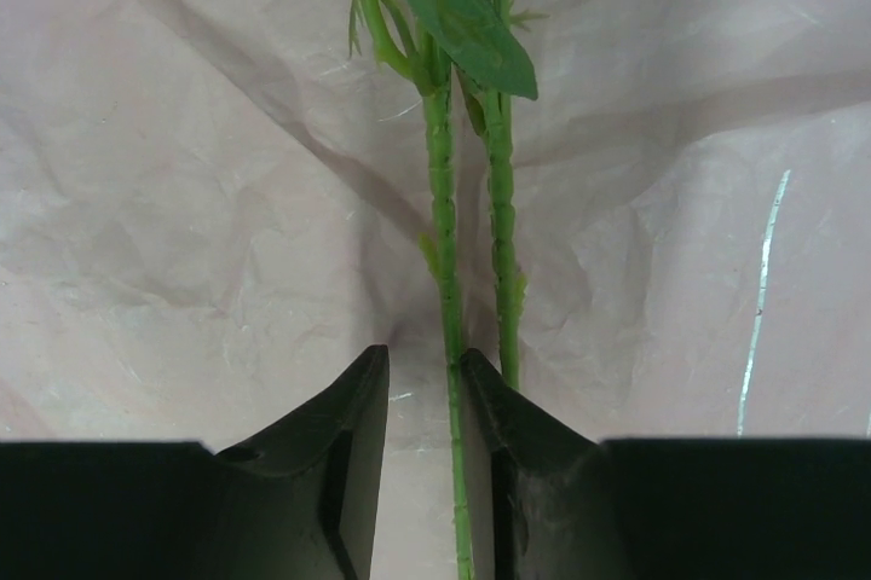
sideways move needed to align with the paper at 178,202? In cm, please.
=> left by 6.8 cm
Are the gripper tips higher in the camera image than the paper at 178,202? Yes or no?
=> no
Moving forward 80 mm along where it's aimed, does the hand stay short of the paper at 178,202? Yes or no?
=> no
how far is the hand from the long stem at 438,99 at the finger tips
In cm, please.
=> around 7.0 cm
